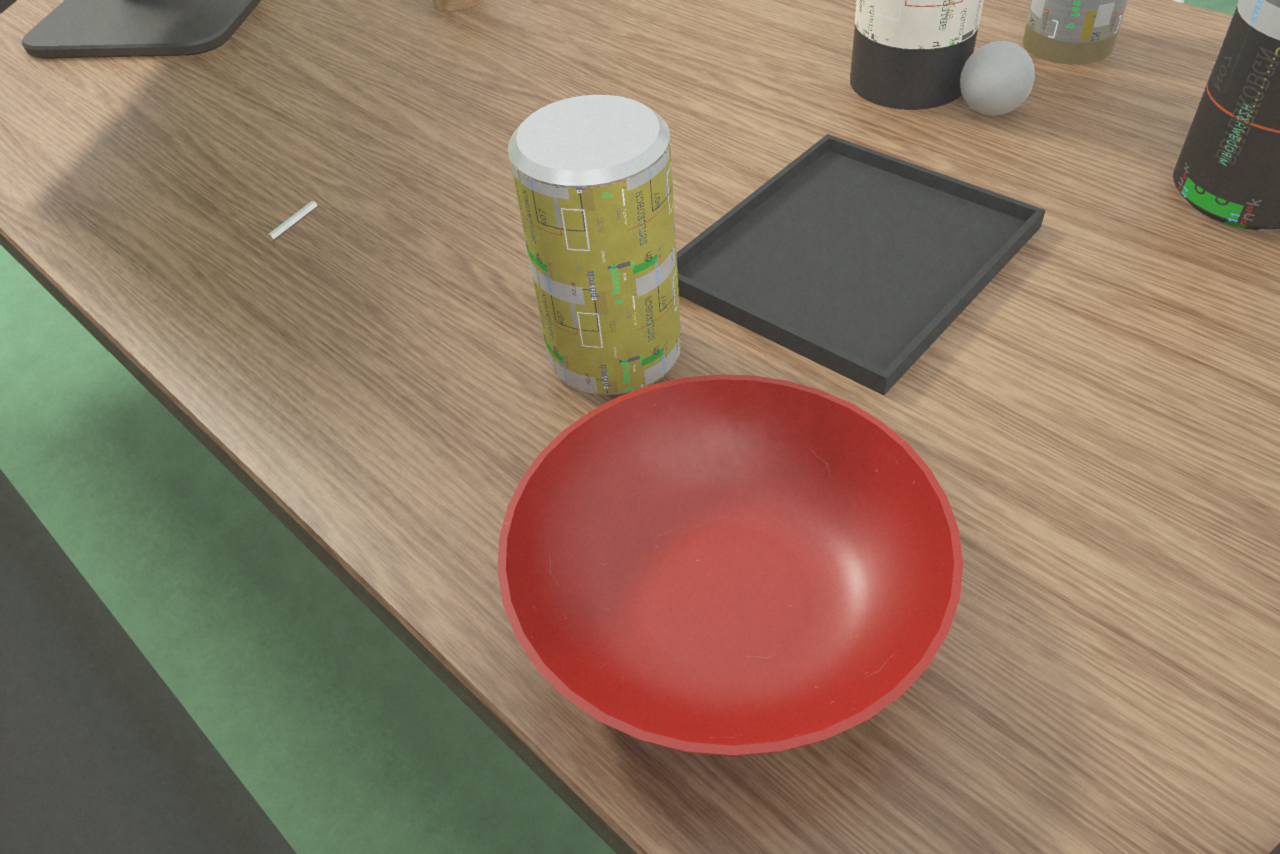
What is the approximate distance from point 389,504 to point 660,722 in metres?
0.166

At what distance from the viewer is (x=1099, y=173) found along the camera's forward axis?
55.2 centimetres

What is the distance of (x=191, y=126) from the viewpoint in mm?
665

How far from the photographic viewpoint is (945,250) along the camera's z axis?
509 mm

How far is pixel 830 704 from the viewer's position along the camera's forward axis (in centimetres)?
32.6

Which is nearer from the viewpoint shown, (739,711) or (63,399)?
(739,711)

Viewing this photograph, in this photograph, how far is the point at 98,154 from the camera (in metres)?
0.648

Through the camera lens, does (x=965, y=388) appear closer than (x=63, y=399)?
Yes

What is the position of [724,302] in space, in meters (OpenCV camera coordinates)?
(0.042, -0.062, 0.482)

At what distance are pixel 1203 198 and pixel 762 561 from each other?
329mm

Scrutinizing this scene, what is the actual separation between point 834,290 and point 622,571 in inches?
7.84

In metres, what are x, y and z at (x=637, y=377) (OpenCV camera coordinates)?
(-0.001, -0.023, 0.447)

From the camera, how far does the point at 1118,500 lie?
39.6 centimetres

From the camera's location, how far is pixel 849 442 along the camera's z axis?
0.386 metres

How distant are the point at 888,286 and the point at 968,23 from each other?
0.671 feet

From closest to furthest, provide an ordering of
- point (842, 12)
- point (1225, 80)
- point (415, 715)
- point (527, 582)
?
point (527, 582) → point (1225, 80) → point (842, 12) → point (415, 715)

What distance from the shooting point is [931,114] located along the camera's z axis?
0.607 meters
